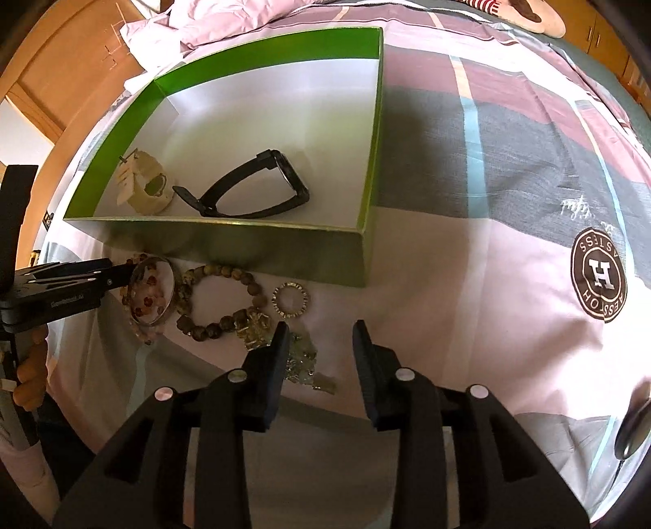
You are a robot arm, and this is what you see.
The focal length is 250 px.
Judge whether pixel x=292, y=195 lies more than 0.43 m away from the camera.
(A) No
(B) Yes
(A)
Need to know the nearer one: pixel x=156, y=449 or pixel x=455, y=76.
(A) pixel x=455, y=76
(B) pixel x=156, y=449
(B)
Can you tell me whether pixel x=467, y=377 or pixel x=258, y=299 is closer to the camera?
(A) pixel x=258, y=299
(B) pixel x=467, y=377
(B)
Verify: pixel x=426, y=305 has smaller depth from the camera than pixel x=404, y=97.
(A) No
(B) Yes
(B)
